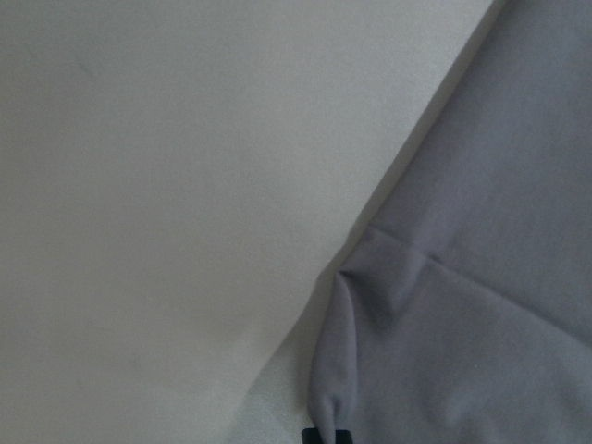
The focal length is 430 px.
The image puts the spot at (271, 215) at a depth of 17 cm.
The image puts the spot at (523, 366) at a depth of 18 cm.
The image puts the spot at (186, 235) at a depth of 17 cm.
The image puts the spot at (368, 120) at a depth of 18 cm.
